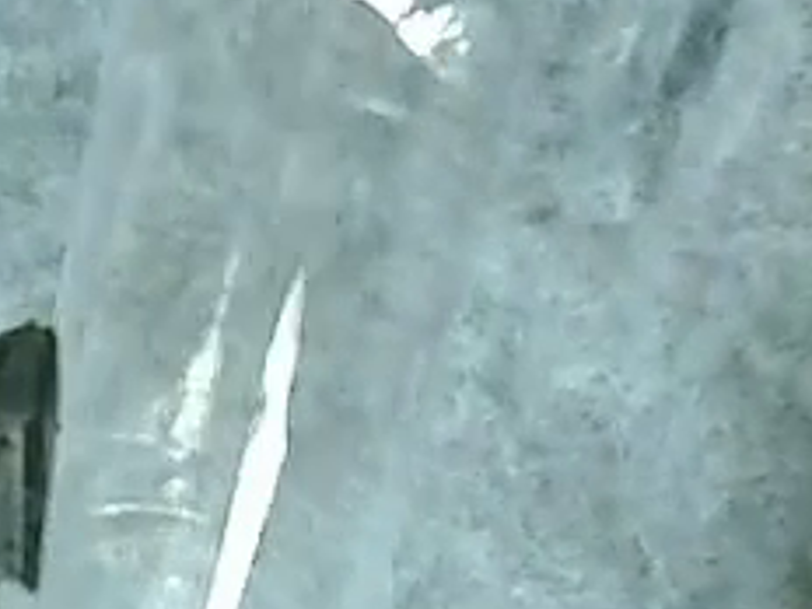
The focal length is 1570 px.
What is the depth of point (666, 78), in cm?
17.8
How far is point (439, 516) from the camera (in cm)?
20.1
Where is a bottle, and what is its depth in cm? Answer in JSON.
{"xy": [313, 40], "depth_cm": 17.0}
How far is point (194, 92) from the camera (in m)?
0.171
